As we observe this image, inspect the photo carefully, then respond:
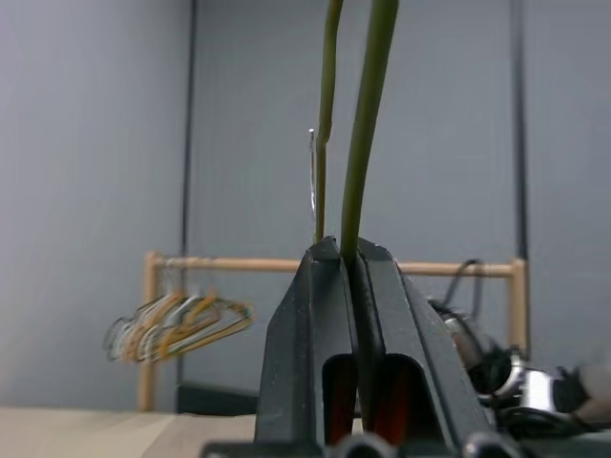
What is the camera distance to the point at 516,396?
0.37 meters

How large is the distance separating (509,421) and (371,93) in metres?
0.41

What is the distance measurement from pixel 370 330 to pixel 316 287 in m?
0.01

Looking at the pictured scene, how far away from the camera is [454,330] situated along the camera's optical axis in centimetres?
39.9

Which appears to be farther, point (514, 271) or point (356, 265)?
point (514, 271)

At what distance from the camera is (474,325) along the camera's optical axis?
408 mm

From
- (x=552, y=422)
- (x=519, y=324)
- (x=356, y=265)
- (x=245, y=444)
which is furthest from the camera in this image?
(x=519, y=324)

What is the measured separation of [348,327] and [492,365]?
1.284 feet

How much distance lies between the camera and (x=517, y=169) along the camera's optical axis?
1207mm

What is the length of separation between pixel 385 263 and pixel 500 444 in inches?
1.42

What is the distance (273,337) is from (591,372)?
0.44 m

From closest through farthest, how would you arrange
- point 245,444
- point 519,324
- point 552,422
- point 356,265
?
point 245,444 < point 356,265 < point 552,422 < point 519,324

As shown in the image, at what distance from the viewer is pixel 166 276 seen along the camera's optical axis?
2.588ft

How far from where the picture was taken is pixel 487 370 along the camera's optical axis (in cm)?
38.6

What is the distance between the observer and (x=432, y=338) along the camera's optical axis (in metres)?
0.07

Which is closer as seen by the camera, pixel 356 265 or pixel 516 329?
pixel 356 265

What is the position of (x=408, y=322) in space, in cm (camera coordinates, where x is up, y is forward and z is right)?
(-1.6, 6.6, 1.8)

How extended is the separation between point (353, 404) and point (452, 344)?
2.0 centimetres

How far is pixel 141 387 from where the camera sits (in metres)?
0.76

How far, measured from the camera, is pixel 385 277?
0.243ft

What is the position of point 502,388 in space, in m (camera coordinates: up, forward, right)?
(-0.159, 0.377, 0.200)

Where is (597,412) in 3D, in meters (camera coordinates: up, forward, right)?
(-0.174, 0.358, 0.280)

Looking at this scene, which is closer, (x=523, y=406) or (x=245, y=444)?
(x=245, y=444)
